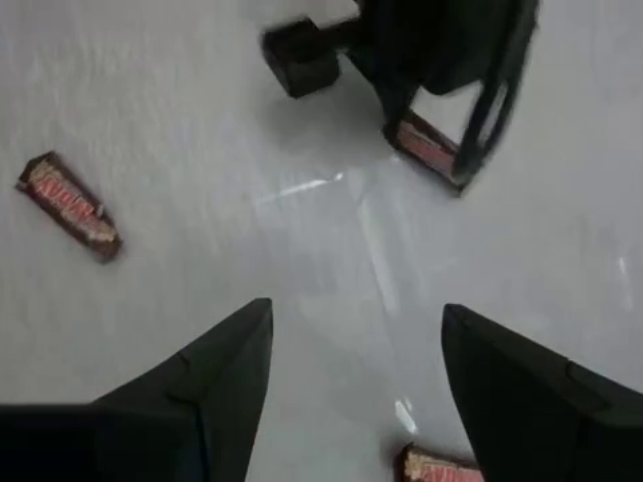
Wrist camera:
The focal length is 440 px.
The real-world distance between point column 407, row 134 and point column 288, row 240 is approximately 12.5 cm.
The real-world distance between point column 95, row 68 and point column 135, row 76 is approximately 3.0 cm.
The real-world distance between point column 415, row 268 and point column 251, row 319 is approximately 28.3 cm.
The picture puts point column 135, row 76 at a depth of 33.5 cm.
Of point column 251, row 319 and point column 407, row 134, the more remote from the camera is point column 407, row 134.
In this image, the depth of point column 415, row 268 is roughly 35.9 cm.
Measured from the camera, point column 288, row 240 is 34.7 cm away.
